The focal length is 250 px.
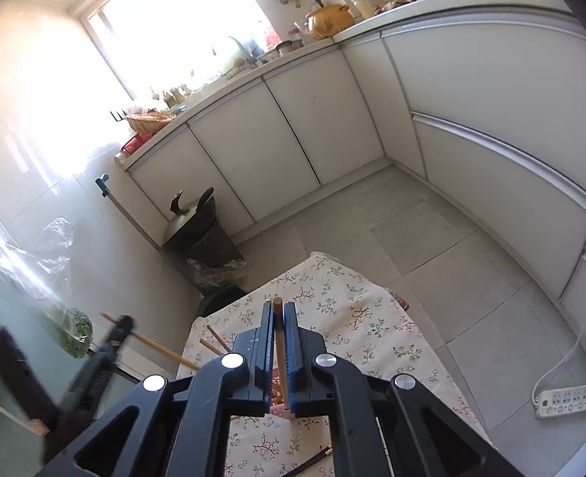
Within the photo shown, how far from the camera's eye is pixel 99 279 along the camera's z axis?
0.64 metres

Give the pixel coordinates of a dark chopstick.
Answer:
[296,471]

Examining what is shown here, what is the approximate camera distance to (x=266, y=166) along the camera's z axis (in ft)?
3.96

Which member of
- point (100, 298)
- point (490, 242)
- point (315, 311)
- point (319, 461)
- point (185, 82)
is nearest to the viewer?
point (319, 461)

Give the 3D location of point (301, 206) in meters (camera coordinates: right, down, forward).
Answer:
(0.049, -0.174, 1.382)

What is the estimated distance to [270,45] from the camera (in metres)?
1.29

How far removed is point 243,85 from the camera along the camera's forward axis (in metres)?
0.97

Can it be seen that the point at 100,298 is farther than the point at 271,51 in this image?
No

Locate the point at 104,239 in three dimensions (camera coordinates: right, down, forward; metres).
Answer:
(-0.697, -0.006, 0.749)

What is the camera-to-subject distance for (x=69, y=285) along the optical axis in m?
0.31

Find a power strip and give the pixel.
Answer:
(566,399)

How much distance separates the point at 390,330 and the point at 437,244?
1.796 feet

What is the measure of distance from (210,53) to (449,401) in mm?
1678

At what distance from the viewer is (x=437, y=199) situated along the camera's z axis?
38.65 inches

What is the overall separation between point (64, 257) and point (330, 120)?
3.861 ft

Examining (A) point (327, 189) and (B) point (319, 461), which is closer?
(B) point (319, 461)

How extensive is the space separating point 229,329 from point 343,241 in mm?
645

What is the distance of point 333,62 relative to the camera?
0.96 meters

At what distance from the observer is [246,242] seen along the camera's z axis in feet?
4.73
